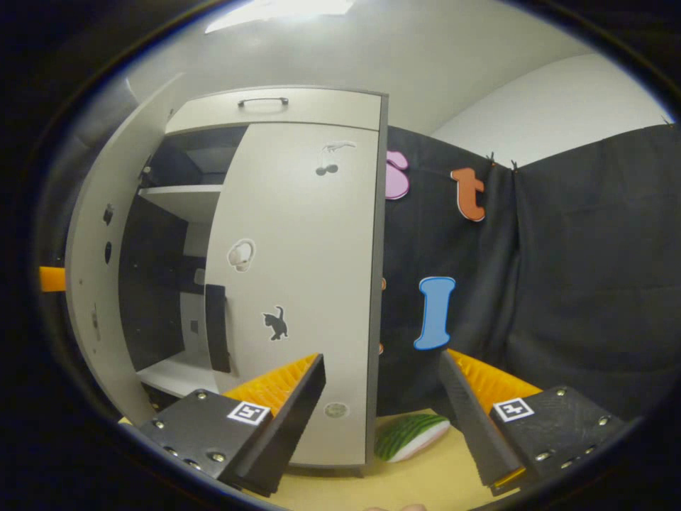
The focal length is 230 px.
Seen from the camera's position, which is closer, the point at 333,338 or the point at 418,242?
the point at 333,338

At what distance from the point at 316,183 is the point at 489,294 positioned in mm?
802

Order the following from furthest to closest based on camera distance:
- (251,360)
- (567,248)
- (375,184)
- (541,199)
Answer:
1. (541,199)
2. (567,248)
3. (375,184)
4. (251,360)

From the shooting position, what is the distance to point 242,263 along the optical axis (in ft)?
0.992

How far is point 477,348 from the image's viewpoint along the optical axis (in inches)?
28.99

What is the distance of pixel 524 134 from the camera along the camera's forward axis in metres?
0.871

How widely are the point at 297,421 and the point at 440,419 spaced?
31.47 inches

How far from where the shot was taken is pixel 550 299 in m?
0.594

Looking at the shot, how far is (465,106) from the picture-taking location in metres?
1.373

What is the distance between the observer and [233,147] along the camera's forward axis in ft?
1.405

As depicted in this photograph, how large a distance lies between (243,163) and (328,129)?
0.540 ft

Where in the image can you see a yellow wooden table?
[422,475]

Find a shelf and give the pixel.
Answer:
(184, 199)

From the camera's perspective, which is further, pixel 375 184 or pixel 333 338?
pixel 375 184

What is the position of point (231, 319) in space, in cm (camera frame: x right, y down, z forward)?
(-15.8, 10.0, 28.6)

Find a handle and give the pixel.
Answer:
(266, 99)

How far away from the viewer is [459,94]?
1252mm

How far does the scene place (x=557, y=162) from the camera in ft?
1.904

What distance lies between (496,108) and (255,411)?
2044 millimetres

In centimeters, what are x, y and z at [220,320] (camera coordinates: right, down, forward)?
(-15.7, 9.1, 25.3)
